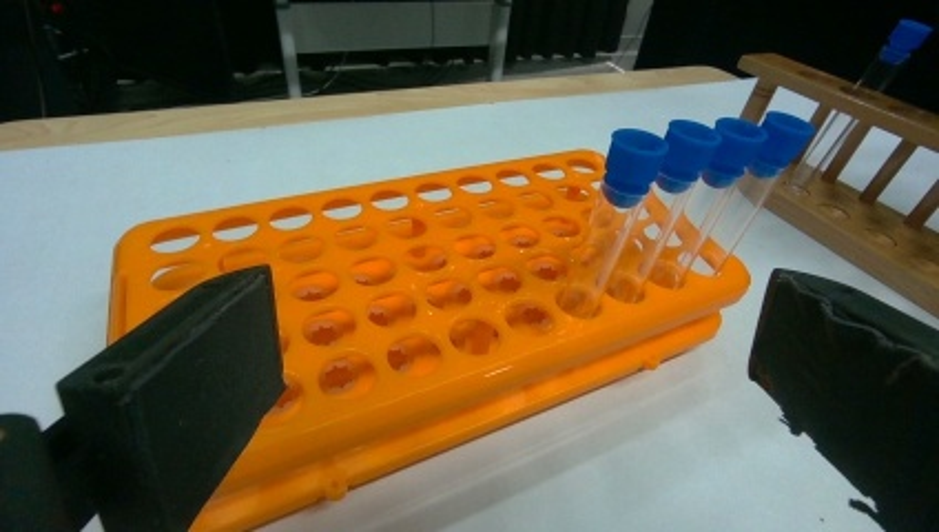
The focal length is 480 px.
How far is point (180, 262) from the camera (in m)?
0.184
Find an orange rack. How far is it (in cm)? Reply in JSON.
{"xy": [435, 349], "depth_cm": 16.4}
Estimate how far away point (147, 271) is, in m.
0.177
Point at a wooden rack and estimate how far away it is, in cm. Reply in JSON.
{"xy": [882, 238], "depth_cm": 30.6}
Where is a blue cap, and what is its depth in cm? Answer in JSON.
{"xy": [636, 149], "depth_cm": 13.3}
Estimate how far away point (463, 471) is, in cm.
17.9
